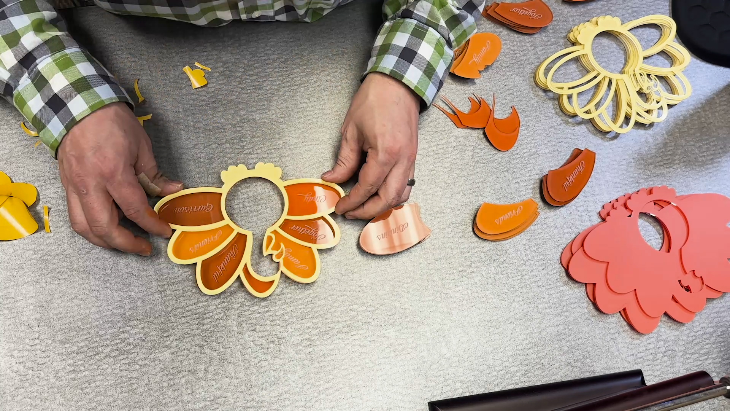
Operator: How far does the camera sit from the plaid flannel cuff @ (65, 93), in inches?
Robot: 21.5 inches.
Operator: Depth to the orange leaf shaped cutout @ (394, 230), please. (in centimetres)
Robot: The orange leaf shaped cutout @ (394, 230) sits about 63.9 centimetres away.
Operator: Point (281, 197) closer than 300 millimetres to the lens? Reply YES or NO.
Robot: NO
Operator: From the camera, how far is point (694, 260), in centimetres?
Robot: 69.0 centimetres, roughly.
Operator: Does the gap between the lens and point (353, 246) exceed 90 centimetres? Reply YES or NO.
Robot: NO
